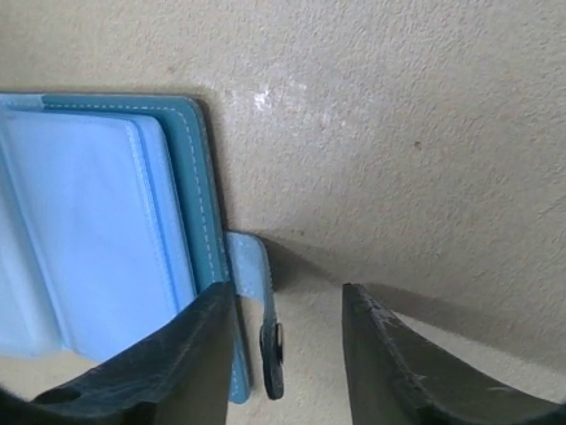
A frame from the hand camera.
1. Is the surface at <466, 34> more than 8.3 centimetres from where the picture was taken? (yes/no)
yes
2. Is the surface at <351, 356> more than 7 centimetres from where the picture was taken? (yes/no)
yes
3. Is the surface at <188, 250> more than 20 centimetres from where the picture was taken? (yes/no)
no
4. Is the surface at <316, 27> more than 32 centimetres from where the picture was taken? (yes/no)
no
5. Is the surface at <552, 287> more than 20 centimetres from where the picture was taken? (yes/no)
no
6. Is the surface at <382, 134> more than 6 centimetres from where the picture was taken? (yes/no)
yes
